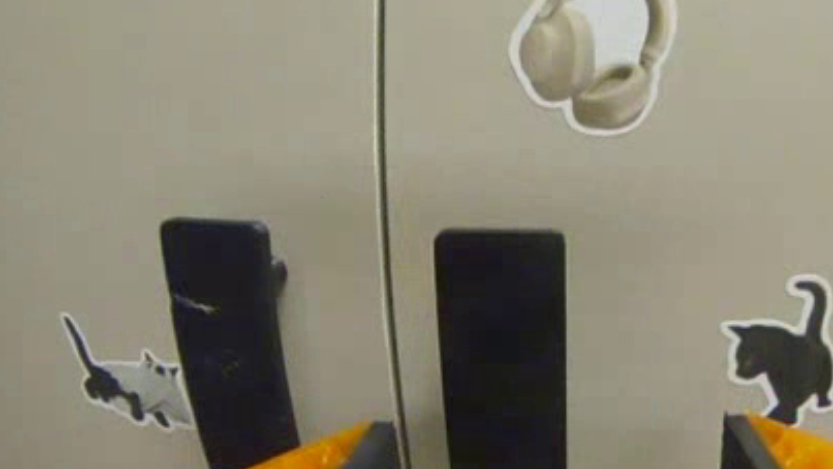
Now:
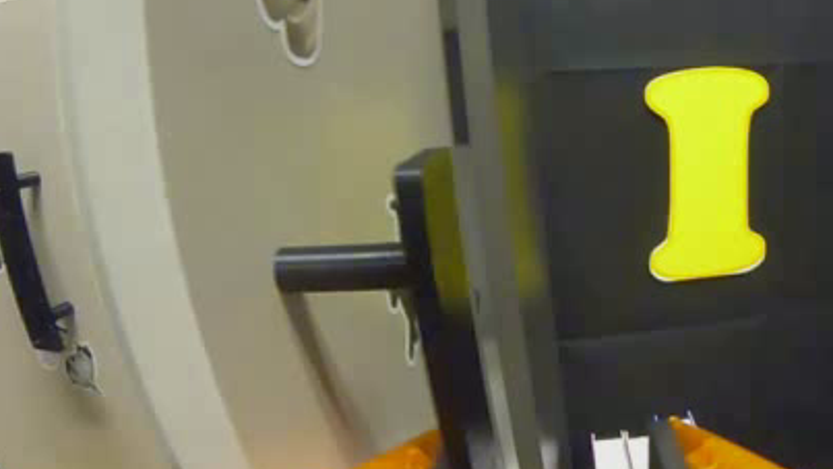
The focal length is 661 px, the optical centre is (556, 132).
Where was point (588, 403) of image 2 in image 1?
hidden
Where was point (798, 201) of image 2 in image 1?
out of view
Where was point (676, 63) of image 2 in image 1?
out of view
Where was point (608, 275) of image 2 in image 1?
out of view
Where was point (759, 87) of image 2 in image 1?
out of view
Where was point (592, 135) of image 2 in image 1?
out of view
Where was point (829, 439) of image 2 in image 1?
out of view
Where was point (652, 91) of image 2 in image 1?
out of view
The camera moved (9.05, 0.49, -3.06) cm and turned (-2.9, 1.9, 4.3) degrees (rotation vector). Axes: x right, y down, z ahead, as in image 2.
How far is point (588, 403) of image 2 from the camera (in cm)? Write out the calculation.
Match in image 1: hidden, so can't triangulate
Depth ≈ 29.8 cm
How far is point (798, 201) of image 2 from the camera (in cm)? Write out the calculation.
Match in image 1: out of view, so can't triangulate
Depth ≈ 29.3 cm
